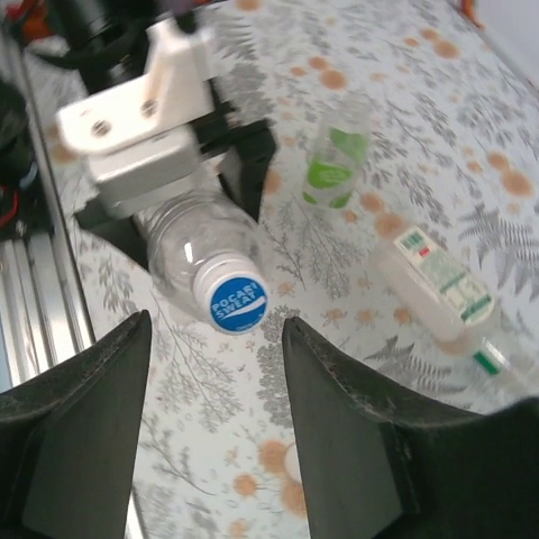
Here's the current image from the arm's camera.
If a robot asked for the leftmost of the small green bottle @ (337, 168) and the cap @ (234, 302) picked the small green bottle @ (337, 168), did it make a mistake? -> yes
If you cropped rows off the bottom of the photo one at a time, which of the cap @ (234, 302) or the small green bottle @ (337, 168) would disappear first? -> the cap
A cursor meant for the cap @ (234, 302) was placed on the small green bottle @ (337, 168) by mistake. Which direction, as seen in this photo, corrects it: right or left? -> left
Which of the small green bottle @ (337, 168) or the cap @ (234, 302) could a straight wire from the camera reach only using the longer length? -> the small green bottle
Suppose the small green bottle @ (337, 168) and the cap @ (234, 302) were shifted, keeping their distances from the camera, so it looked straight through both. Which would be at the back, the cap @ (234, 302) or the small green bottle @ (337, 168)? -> the small green bottle
